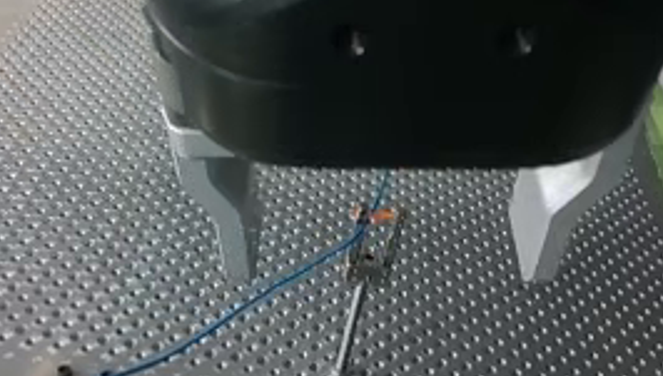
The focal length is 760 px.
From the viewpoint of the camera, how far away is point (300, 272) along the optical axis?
643 millimetres

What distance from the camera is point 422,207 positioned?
0.74 metres

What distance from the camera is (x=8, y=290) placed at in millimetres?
590

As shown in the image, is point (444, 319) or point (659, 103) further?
point (659, 103)

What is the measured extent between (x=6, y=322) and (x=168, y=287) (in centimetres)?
12.2

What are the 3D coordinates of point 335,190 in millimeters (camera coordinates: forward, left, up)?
(744, -4, -3)

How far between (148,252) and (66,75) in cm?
29.1

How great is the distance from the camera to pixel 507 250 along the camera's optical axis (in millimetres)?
711

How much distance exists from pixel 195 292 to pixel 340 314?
0.12 meters

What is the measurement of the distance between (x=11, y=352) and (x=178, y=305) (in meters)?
0.13

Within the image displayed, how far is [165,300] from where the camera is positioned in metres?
0.60

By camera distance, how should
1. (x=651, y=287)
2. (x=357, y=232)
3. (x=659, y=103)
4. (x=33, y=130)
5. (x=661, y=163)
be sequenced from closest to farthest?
(x=357, y=232) → (x=651, y=287) → (x=33, y=130) → (x=661, y=163) → (x=659, y=103)

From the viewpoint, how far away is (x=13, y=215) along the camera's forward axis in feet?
2.15

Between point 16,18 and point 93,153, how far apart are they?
280 mm

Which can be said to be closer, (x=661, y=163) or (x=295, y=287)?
(x=295, y=287)

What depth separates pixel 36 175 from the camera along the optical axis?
0.70 m

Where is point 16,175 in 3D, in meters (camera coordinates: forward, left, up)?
(0.694, 0.287, 0.011)

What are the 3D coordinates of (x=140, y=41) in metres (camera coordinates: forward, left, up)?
(0.911, 0.226, 0.174)

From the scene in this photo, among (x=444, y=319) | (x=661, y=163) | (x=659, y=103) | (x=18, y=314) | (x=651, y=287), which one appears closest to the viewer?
(x=18, y=314)

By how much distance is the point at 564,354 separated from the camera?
618 millimetres

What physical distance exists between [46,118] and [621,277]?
58.1cm

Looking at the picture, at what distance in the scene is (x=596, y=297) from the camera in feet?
2.22

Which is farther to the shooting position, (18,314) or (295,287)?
(295,287)
